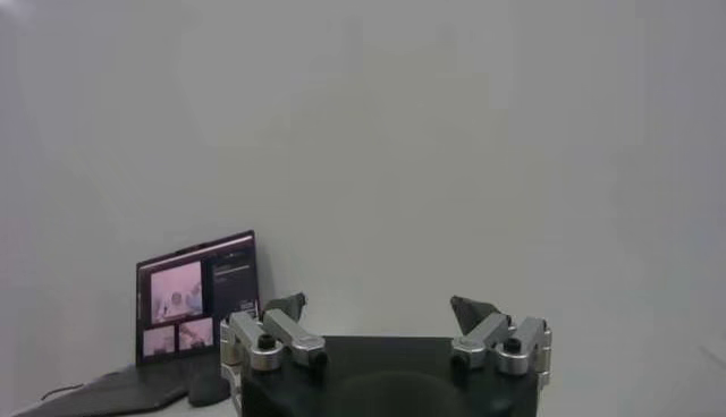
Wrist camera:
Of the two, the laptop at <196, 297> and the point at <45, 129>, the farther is the point at <45, 129>.
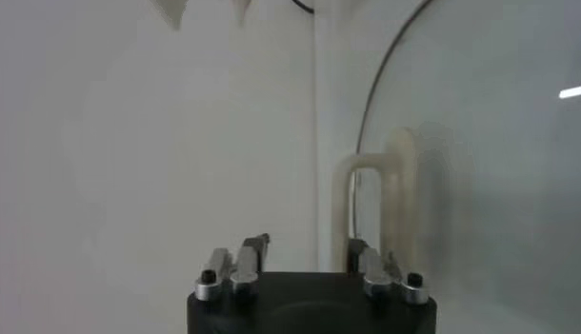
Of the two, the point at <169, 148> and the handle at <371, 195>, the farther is the point at <169, 148>.
